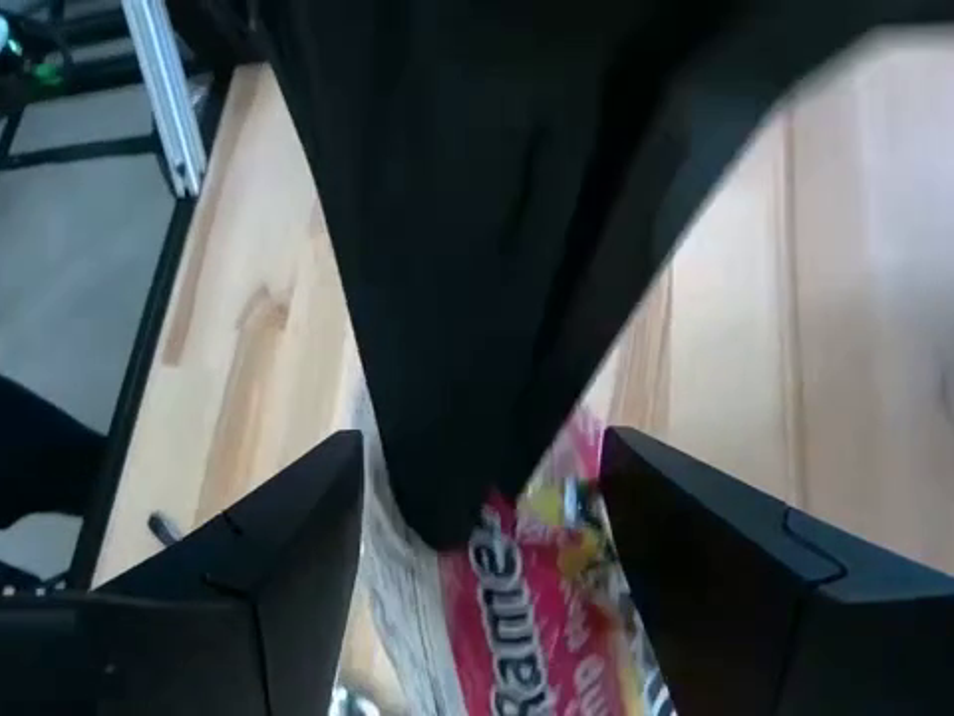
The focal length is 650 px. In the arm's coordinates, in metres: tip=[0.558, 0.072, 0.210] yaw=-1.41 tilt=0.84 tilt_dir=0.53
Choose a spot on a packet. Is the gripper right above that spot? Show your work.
Packet: at (547, 567)
Going straight down, the gripper lands at: (496, 465)
Gap right in the picture ≈ 0.010 m
Gap up in the picture ≈ -0.018 m
Picture right, in the arm's axes = (cos(yaw), sin(yaw)) = (cos(-1.41), sin(-1.41)) = (0.160, -0.987)
Picture up, in the arm's axes = (-sin(yaw), cos(yaw)) = (0.987, 0.160)
Move = gap right × picture right + gap up × picture up = 0.010 × (0.160, -0.987) + (-0.018) × (0.987, 0.160) = (-0.016, -0.013) m
Goal = tip + move = (0.558, 0.072) + (-0.016, -0.013) = (0.542, 0.059) m
Length of the move = √((-0.016)² + (-0.013)²) = 0.021 m
Lined up (within 0.02 m)? 0.021 ≥ 0.02, so no
